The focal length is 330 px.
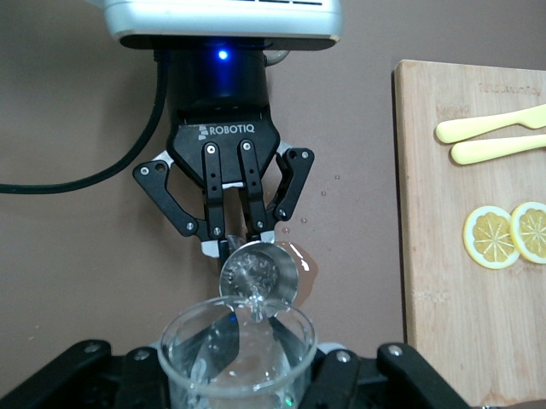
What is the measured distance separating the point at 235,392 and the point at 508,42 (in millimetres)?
469

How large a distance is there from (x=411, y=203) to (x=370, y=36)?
0.196 metres

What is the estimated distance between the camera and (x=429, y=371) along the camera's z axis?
94 millimetres

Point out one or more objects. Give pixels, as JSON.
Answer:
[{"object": "tipped clear glass beaker", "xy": [237, 358]}]

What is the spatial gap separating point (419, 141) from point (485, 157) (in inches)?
2.57

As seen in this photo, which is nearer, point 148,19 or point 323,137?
point 148,19

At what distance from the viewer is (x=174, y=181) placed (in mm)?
318

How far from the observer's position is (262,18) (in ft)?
0.505

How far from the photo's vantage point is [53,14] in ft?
1.116

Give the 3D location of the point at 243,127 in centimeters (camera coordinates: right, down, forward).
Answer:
(-2.0, -4.9, 20.7)

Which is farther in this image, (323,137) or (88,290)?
(323,137)

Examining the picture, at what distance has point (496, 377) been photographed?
28.9cm

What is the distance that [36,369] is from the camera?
27.8 cm

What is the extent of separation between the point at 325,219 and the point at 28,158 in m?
0.289

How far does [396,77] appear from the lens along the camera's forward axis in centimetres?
34.8

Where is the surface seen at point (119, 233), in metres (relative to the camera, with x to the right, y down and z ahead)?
(-0.144, 0.025, 0.304)

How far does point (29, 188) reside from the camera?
28.1 cm

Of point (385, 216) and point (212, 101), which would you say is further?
point (385, 216)
